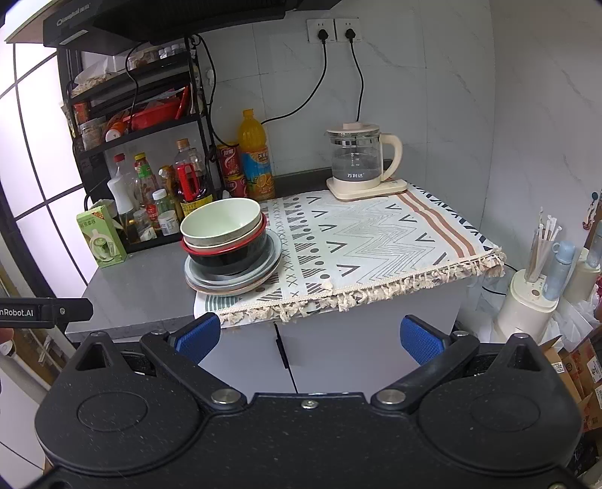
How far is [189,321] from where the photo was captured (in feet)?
1.550

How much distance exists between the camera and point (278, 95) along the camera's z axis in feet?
2.458

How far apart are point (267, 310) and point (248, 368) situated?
22.4 cm

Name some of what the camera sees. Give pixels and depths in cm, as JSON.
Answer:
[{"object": "plates", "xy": [240, 278], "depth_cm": 46.4}, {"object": "green bowl", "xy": [222, 222], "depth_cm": 54.4}]

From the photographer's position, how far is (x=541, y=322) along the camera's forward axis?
65.4 cm

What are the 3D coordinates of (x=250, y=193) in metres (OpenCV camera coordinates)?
(-0.177, -0.165, 0.819)

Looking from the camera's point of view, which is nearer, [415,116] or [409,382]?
[409,382]

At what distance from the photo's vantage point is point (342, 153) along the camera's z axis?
725 millimetres

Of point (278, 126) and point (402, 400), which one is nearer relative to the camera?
point (402, 400)

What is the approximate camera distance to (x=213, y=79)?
65.9cm

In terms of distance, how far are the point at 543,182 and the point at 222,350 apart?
1204 millimetres

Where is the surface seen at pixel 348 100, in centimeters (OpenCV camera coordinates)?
(12.4, -47.2, 79.8)

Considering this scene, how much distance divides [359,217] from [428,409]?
2.134 ft

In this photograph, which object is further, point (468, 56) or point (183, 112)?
point (468, 56)

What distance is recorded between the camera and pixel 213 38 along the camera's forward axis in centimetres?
60.3

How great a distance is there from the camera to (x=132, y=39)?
45.4 centimetres

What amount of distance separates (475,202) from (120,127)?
4.613 ft

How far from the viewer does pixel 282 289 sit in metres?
0.491
